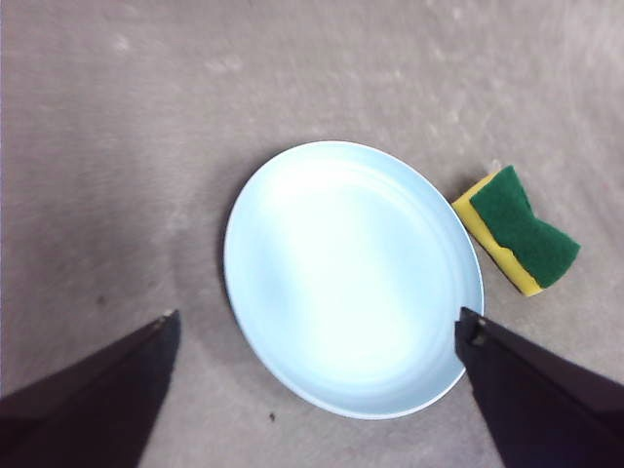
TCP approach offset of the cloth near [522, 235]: 24.0 centimeters
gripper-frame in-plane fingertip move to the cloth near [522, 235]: 17.2 centimeters right / 6.1 centimeters down
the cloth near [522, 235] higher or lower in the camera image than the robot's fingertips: higher
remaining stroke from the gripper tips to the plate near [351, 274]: 18.2 centimeters
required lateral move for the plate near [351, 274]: right
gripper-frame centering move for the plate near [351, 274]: 2.4 centimeters right / 7.1 centimeters down
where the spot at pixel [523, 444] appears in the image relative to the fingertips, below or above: below
